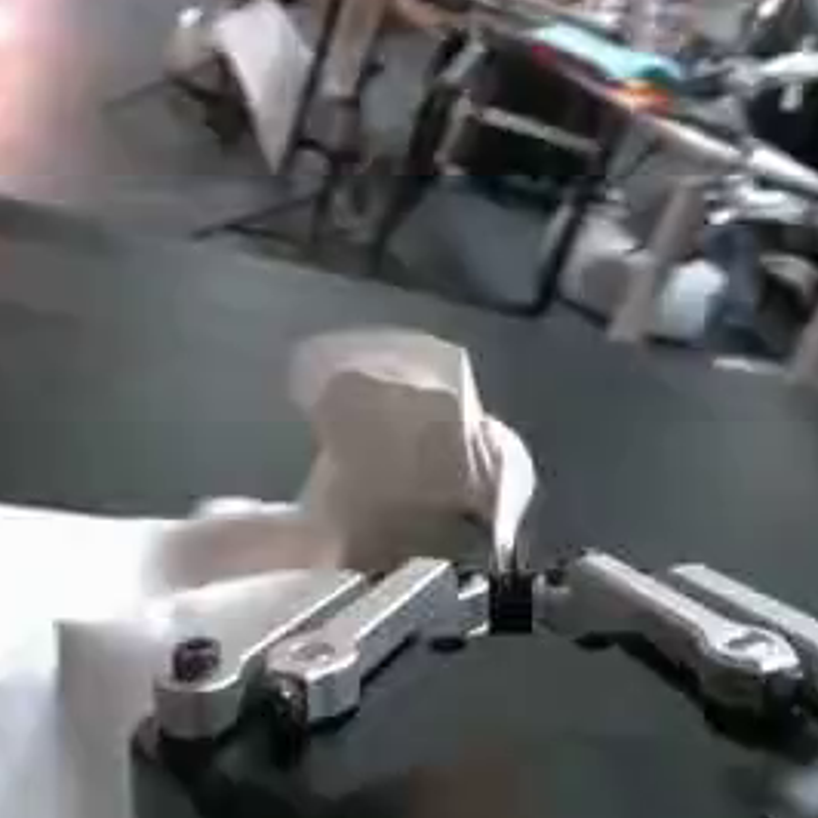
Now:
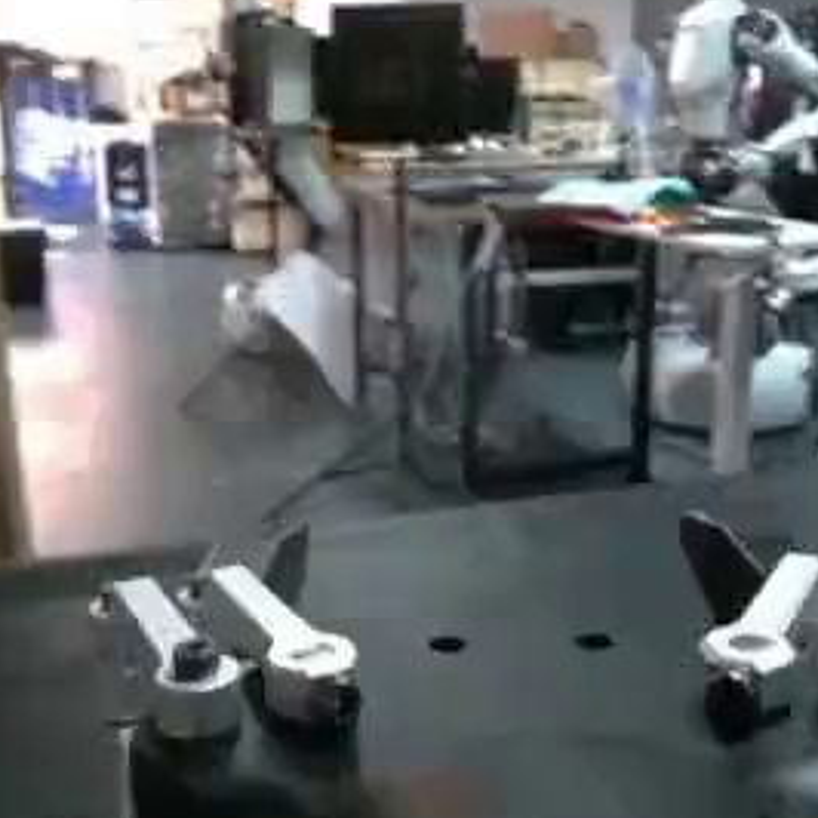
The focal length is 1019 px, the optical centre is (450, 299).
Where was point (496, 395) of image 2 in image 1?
[416, 213]
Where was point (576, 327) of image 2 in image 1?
[514, 178]
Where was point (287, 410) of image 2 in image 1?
[209, 152]
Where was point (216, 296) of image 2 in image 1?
[172, 15]
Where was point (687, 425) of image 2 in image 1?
[588, 306]
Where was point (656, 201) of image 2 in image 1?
[643, 77]
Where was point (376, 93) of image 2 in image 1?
out of view
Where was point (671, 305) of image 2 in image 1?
[611, 190]
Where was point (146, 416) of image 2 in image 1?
[62, 108]
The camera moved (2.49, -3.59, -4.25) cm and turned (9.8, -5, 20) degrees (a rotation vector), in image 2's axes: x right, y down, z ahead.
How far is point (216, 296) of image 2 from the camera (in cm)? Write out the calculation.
In image 1: (172, 15)
Lens distortion: small
Without the rotation = (172, 15) rotated by (-9.8, 5, -20) degrees = (223, 288)
Disparity in y = 288 - 296 = -8 px, too small to triangulate
Depth by eye ≈ 517.3 cm
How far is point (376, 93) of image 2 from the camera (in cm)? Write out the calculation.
In image 1: out of view, so can't triangulate
Depth by eye ≈ 237.2 cm
